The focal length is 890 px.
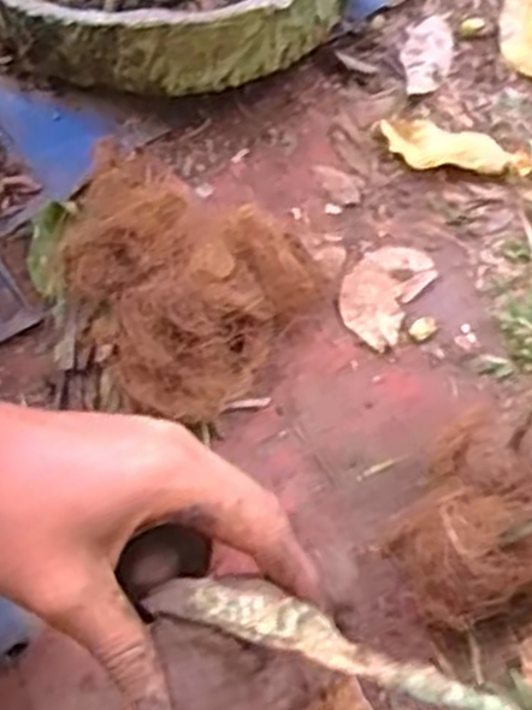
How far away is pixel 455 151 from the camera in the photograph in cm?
96.6

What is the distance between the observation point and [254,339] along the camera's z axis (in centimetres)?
78.0

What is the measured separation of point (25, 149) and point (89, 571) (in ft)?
2.19

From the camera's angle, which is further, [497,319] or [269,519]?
[497,319]

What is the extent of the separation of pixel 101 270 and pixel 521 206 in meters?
0.45

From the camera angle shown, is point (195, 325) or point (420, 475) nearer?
point (195, 325)

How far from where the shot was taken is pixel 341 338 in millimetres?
858

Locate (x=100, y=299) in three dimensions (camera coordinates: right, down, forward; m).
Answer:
(-0.150, -0.051, 0.795)

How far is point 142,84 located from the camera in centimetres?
86.8

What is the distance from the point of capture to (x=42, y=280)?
2.726 feet

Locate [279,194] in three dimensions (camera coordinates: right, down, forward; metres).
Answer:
(0.014, -0.168, 0.923)

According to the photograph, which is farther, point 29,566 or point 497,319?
point 497,319

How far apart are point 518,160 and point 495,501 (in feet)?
1.32

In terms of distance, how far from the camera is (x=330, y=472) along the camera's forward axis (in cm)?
80.7

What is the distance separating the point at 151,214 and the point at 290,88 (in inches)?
10.99

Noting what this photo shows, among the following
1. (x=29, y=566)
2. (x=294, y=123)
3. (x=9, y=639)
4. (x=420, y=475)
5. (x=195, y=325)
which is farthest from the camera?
(x=294, y=123)

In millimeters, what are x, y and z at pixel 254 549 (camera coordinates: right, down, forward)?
(-5, 73, 346)

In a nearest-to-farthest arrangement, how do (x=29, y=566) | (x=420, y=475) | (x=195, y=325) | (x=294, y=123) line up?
(x=29, y=566), (x=195, y=325), (x=420, y=475), (x=294, y=123)

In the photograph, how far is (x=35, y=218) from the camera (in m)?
0.85

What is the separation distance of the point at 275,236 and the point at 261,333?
0.09 metres

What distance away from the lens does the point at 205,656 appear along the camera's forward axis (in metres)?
0.34

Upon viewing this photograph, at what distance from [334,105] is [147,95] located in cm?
22.3

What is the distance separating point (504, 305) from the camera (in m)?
0.89
